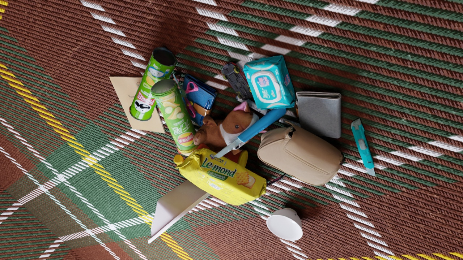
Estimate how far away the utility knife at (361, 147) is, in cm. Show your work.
Edges: (354, 120), (373, 176)
Physical span parallel to the image plane ~ 14.4 cm
Apparent span = sqrt((373 - 354)**2 + (176 - 120)**2) = 59 px
Focal length ~ 330 px
Depth = focal length * physical span / apparent span = 330 * 14.4 / 59 = 80.5 cm
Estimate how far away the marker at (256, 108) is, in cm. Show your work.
Edges: (235, 97), (283, 115)
Physical span parallel to the image plane ~ 13.4 cm
Apparent span = sqrt((283 - 235)**2 + (115 - 97)**2) = 51 px
Depth = focal length * physical span / apparent span = 330 * 13.4 / 51 = 86.7 cm
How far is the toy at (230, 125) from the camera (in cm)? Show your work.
Edges: (242, 102), (218, 151)
Physical span parallel to the image plane ~ 14.8 cm
Apparent span = sqrt((242 - 218)**2 + (151 - 102)**2) = 55 px
Depth = focal length * physical span / apparent span = 330 * 14.8 / 55 = 88.8 cm
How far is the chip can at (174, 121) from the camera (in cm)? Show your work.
Edges: (160, 80), (193, 151)
Physical span parallel to the image plane ~ 21.6 cm
Apparent span = sqrt((193 - 160)**2 + (151 - 80)**2) = 78 px
Depth = focal length * physical span / apparent span = 330 * 21.6 / 78 = 91.4 cm
